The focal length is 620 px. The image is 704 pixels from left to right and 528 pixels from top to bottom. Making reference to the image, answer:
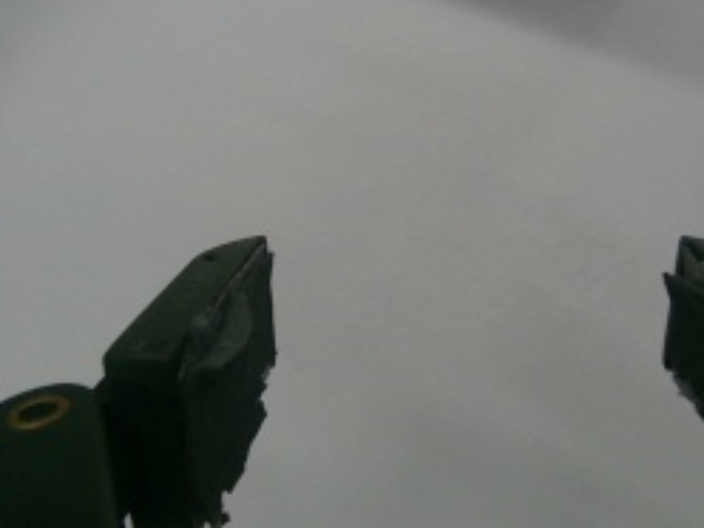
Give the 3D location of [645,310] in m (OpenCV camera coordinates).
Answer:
(0.085, 0.014, 0.171)

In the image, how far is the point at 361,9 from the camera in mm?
232

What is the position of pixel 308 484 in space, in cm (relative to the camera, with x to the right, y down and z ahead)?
(-1.1, 5.7, 16.5)

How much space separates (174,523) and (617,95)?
0.191 m

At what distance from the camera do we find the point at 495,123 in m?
0.203

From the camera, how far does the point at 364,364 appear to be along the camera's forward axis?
0.577ft

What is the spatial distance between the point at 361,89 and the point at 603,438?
0.137 m

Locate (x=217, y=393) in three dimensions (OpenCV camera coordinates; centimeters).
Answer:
(-1.6, 1.6, 7.8)

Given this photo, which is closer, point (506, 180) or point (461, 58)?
point (506, 180)

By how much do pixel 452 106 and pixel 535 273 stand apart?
6.7 cm

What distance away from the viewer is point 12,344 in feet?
0.632

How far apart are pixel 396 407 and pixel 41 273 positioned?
0.118 meters

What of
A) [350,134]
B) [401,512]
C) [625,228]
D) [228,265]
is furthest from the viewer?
[350,134]

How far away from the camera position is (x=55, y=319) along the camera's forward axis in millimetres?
194

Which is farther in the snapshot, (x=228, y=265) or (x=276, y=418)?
(x=276, y=418)

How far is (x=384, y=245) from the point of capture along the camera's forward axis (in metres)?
0.190

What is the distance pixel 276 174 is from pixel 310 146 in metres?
0.015

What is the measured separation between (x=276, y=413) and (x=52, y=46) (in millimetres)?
168

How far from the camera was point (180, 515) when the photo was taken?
0.074m

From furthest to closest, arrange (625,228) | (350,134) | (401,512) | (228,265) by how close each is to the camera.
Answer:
1. (350,134)
2. (625,228)
3. (401,512)
4. (228,265)

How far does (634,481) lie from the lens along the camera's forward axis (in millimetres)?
153

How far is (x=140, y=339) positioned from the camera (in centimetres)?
7.3
